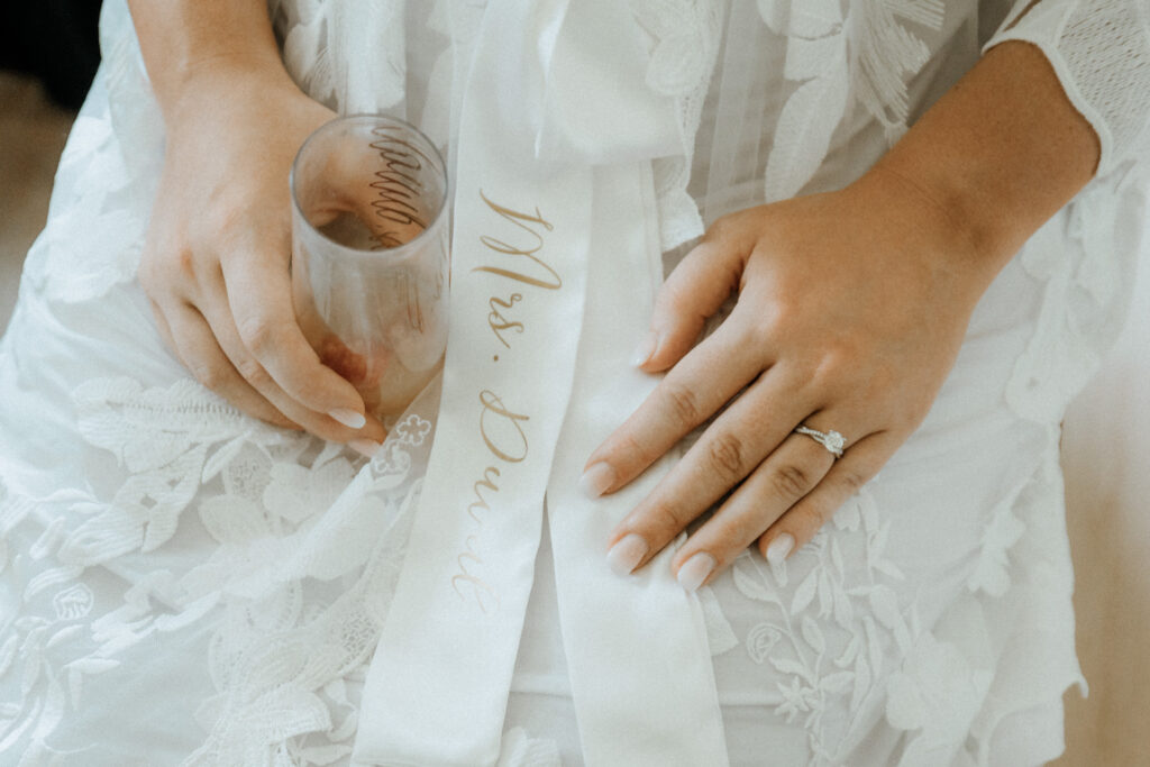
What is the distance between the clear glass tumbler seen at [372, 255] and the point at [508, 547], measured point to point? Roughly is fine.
13 cm
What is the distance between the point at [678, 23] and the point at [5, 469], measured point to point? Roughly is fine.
32 cm
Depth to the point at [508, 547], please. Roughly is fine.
55 cm
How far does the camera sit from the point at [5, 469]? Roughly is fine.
59 cm
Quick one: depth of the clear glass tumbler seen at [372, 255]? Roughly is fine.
50 cm
